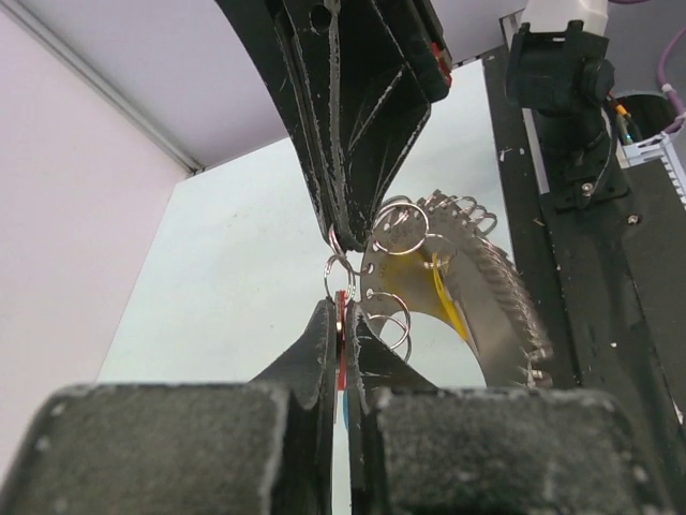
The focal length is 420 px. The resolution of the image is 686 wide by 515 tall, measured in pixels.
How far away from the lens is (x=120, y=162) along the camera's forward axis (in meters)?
0.869

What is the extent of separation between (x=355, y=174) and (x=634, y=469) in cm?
14.2

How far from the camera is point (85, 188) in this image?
78.7 centimetres

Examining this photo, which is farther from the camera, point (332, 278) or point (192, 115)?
point (192, 115)

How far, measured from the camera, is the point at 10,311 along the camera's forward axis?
63.8 cm

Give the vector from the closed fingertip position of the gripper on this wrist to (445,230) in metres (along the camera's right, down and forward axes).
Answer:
(0.046, -0.031, 0.037)

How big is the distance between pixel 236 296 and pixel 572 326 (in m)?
0.472

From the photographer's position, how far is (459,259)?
18.8 cm

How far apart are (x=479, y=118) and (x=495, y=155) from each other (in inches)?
3.29

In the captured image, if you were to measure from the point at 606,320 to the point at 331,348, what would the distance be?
1.187ft

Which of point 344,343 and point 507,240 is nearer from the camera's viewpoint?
point 344,343

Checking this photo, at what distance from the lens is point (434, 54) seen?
0.588 feet

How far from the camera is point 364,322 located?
12.3cm

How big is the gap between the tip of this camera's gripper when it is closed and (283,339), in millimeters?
429

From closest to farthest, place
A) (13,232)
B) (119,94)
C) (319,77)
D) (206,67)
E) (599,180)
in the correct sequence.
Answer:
(319,77) → (599,180) → (13,232) → (206,67) → (119,94)

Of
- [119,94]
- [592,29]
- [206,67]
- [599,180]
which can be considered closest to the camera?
[592,29]

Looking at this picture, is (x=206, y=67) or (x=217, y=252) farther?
(x=206, y=67)

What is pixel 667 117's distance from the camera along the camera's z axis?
17.61 inches

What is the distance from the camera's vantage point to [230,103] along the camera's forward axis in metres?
0.878

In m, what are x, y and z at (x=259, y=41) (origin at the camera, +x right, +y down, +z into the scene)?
(-0.034, -0.085, 0.162)

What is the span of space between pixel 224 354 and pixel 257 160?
424 mm

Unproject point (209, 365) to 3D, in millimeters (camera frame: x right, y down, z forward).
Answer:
(-200, 152, 608)

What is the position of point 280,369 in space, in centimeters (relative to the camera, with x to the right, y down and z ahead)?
(-1.4, 2.3, 8.8)

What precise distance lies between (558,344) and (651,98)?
0.313m

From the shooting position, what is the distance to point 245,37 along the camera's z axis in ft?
0.537

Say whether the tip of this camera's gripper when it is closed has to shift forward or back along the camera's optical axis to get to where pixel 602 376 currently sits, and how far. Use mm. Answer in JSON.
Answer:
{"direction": "forward", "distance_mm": 203}

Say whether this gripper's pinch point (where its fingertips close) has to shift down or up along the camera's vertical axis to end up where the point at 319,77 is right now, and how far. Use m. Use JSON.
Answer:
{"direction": "up", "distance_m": 0.085}
